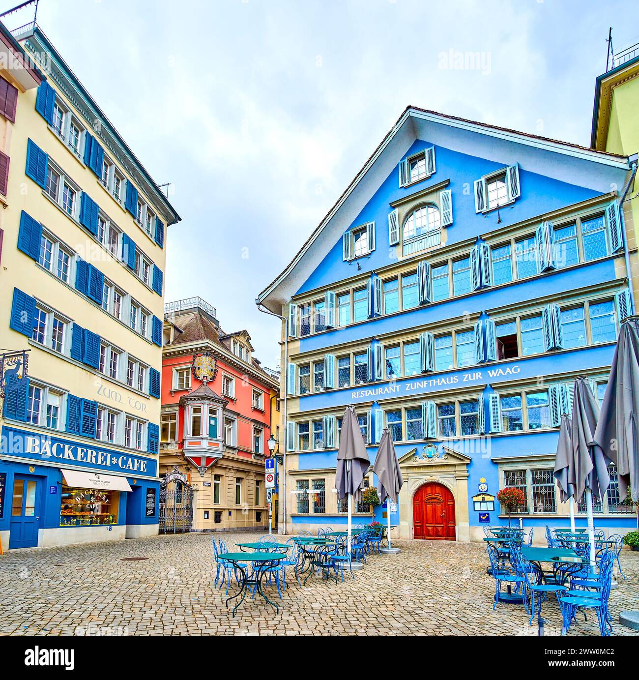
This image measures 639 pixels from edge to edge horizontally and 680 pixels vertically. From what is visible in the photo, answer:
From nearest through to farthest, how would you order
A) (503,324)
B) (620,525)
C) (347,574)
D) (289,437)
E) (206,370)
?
(347,574) → (620,525) → (503,324) → (289,437) → (206,370)

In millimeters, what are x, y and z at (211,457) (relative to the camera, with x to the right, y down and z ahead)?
(-6397, 6905, 34406)

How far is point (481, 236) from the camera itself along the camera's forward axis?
1010 inches

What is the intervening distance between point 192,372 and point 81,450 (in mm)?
14777

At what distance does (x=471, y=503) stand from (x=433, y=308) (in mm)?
8690

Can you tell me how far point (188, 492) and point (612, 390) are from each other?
28.8 m

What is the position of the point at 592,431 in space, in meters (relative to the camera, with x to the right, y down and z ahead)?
(5.29, 1.77, 11.30)

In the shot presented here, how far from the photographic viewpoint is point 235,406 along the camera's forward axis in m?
38.9

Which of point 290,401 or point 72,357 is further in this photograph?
point 290,401

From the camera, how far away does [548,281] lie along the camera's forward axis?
23453 mm

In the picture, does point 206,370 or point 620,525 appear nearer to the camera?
point 620,525

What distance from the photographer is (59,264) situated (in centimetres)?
2158

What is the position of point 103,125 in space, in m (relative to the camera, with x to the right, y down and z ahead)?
(-9.30, -9.25, 25.16)

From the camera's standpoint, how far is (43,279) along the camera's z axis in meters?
20.0

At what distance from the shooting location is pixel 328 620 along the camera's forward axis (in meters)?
7.86

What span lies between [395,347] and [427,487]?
6.68 m

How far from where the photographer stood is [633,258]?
70.0ft

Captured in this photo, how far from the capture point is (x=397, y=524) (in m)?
25.6

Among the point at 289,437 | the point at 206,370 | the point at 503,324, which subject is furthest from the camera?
the point at 206,370

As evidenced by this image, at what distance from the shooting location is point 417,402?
2622 cm

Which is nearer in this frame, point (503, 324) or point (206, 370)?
point (503, 324)

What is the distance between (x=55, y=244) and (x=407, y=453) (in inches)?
655

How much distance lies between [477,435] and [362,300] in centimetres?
939
